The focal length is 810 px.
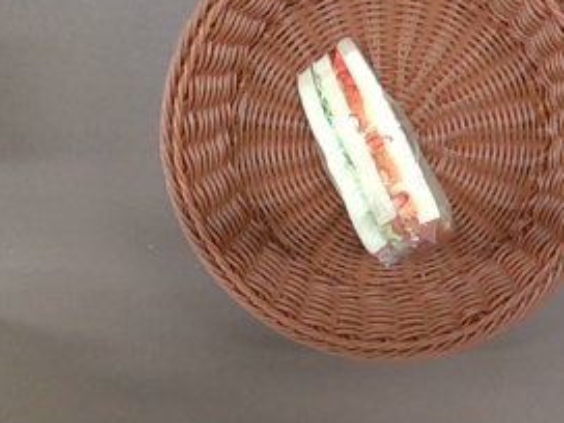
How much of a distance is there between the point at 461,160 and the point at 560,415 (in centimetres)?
22.0

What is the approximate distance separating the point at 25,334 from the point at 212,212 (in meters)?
0.20

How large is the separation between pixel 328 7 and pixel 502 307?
234 mm

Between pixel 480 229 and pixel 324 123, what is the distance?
142 mm

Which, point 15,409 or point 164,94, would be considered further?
point 15,409

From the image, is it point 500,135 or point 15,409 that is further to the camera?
point 15,409

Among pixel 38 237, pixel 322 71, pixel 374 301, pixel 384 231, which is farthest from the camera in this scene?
pixel 38 237

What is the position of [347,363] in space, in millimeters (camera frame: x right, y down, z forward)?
(51, 118, 614)

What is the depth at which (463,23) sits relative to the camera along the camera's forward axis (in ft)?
1.77

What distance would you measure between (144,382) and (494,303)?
0.28 metres

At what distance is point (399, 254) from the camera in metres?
0.46

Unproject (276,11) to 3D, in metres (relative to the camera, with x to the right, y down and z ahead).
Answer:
(-0.001, -0.131, 0.553)

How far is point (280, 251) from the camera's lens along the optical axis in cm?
58.6

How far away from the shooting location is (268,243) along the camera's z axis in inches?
23.06

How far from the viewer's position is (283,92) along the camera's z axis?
56.7 cm

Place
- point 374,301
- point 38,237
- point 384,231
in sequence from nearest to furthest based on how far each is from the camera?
point 384,231 < point 374,301 < point 38,237

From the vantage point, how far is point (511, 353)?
0.59 metres

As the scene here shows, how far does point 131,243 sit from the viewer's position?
0.62m

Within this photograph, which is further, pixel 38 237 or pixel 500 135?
pixel 38 237

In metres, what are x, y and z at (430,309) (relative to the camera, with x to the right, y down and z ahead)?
(0.106, 0.070, 0.563)

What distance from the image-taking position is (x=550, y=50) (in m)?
0.52

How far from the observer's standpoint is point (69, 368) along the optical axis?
647mm

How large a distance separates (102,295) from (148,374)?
0.231 ft
